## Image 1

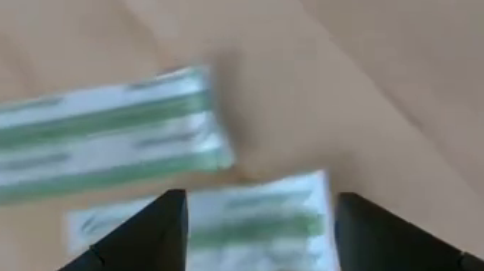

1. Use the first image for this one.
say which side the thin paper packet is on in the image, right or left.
left
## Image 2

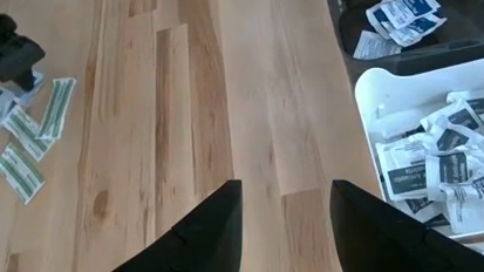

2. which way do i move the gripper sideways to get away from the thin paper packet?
left
